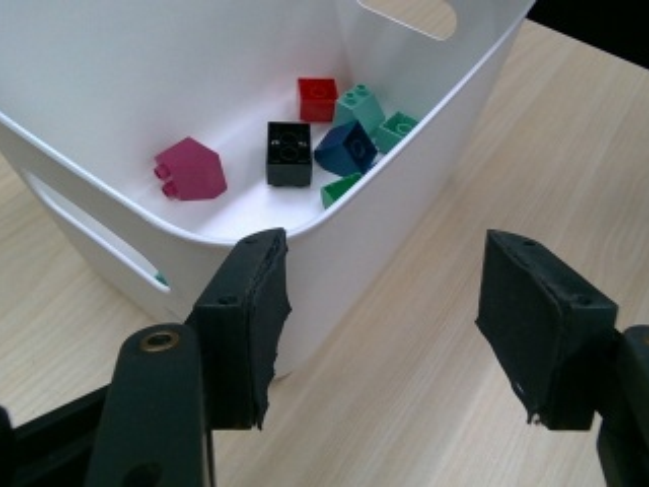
- how wide the black brick at column 289, row 153 is? Report lengths in cm.
- approx. 3.2 cm
- Seen from the camera, which is farther off, the red brick at column 317, row 98 or the magenta brick at column 191, row 171?
- the red brick
- What's the as-the-crow-flies distance from the black brick at column 289, row 153 to the red brick at column 317, row 98? Report lengths in cm.
- approx. 6.6 cm
